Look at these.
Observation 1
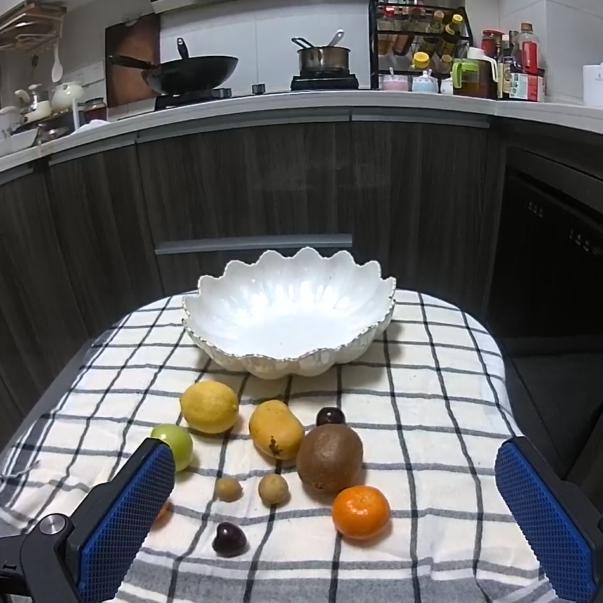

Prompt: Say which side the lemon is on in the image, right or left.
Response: Left

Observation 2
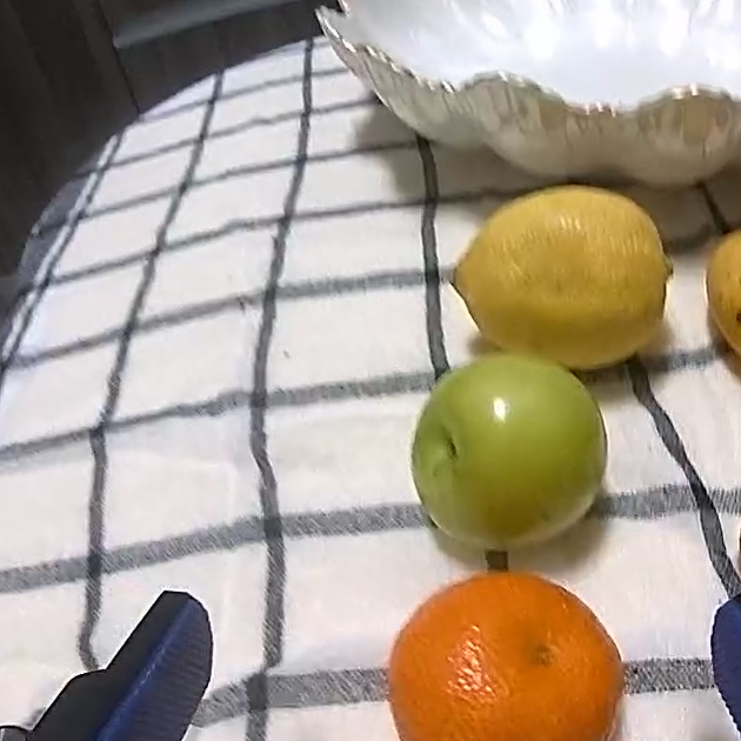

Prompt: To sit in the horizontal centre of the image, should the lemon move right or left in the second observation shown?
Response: Left

